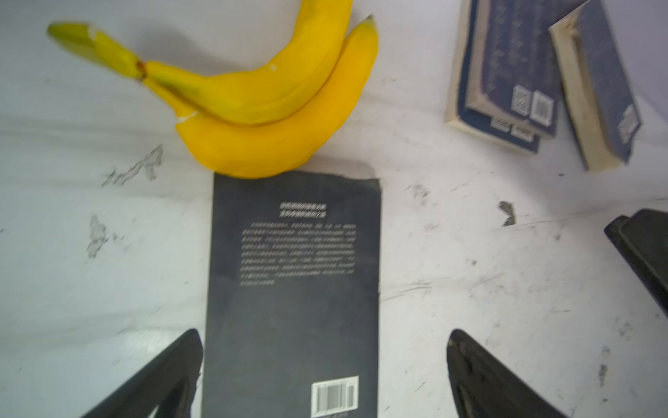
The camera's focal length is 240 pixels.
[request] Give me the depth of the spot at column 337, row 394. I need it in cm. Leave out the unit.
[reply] 21.0
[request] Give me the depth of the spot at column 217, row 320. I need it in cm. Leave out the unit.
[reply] 18.1
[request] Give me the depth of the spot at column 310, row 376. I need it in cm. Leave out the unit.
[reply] 20.3
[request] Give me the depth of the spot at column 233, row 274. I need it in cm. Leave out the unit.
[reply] 18.4
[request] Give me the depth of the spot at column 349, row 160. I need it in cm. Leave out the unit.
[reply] 23.3
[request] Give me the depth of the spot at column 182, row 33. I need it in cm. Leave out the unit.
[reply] 19.2
